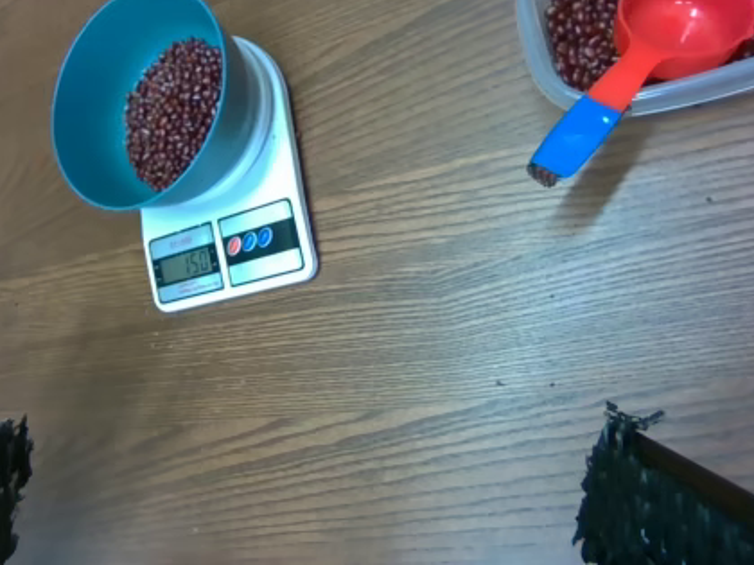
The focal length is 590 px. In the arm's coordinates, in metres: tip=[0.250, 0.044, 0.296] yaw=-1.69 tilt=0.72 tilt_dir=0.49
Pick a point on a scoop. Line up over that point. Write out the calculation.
Scoop: at (688, 6)
Spot straight below the gripper: (528, 357)
Error right in the picture: about 0.096 m
Error up in the picture: about 0.197 m
Picture right, in the arm's axes = (cos(yaw), sin(yaw)) = (cos(-1.69), sin(-1.69)) = (-0.119, -0.993)
Picture up, in the arm's axes = (-sin(yaw), cos(yaw)) = (0.993, -0.119)
Move = error right * picture right + error up * picture up = 0.096 * (-0.119, -0.993) + 0.197 * (0.993, -0.119) = (0.184, -0.119) m
Goal = tip + move = (0.250, 0.044) + (0.184, -0.119) = (0.434, -0.075) m
Distance to move = sqrt(0.184^2 + (-0.119)^2) = 0.219 m
Lined up to begin with (within 0.02 m)? 0.219 >= 0.02, so no
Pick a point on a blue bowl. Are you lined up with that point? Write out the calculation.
Blue bowl: at (158, 15)
Spot straight below the gripper: (528, 357)
Error right in the picture: about -0.250 m
Error up in the picture: about 0.254 m
Picture right, in the arm's axes = (cos(yaw), sin(yaw)) = (cos(-1.69), sin(-1.69)) = (-0.119, -0.993)
Picture up, in the arm's axes = (-sin(yaw), cos(yaw)) = (0.993, -0.119)
Move = error right * picture right + error up * picture up = -0.250 * (-0.119, -0.993) + 0.254 * (0.993, -0.119) = (0.282, 0.218) m
Goal = tip + move = (0.250, 0.044) + (0.282, 0.218) = (0.532, 0.262) m
Distance to move = sqrt(0.282^2 + 0.218^2) = 0.356 m
Lined up (within 0.02 m)? 0.356 >= 0.02, so no
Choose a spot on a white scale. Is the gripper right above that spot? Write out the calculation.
White scale: at (230, 250)
Spot straight below the gripper: (528, 357)
Error right in the picture: about -0.218 m
Error up in the picture: about 0.077 m
Picture right, in the arm's axes = (cos(yaw), sin(yaw)) = (cos(-1.69), sin(-1.69)) = (-0.119, -0.993)
Picture up, in the arm's axes = (-sin(yaw), cos(yaw)) = (0.993, -0.119)
Move = error right * picture right + error up * picture up = -0.218 * (-0.119, -0.993) + 0.077 * (0.993, -0.119) = (0.102, 0.207) m
Goal = tip + move = (0.250, 0.044) + (0.102, 0.207) = (0.352, 0.251) m
Distance to move = sqrt(0.102^2 + 0.207^2) = 0.231 m
Lined up (within 0.02 m)? 0.231 >= 0.02, so no
